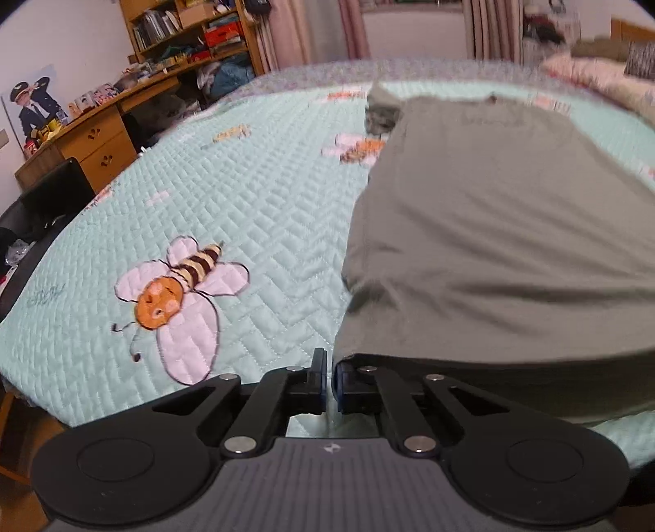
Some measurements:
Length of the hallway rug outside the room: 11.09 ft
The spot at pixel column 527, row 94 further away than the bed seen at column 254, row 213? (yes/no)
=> yes
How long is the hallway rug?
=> 11.09 ft
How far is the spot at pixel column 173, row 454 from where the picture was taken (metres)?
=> 0.052 m
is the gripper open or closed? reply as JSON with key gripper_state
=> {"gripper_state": "closed"}
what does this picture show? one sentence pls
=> A black two-finger gripper at the edge of a grey-brown garment laid out on a quilted bed in a bedroom.
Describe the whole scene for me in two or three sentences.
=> A gripper is at the near edge of a bed with a pale mint quilted cover decorated with cartoon bees, and a grey-brown garment is spread out on it. Behind it on the left are a wooden desk with drawers and shelves, plus a dark chair. Curtains hang along the back wall, and there are pillows or cushions at the far right.
